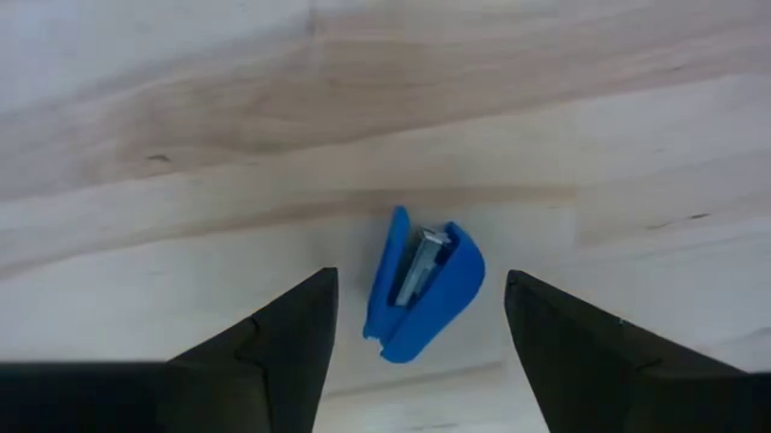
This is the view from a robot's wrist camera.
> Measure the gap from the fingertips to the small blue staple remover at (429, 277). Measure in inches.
0.2
